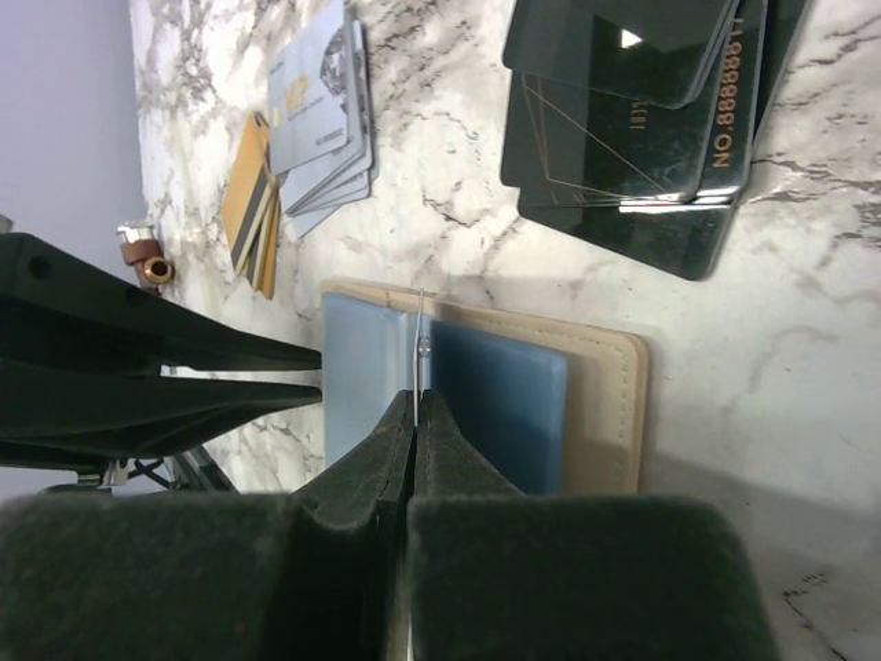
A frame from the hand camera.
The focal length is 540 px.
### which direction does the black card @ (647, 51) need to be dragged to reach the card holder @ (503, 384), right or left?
Left.

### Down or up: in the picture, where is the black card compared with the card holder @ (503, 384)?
Up.

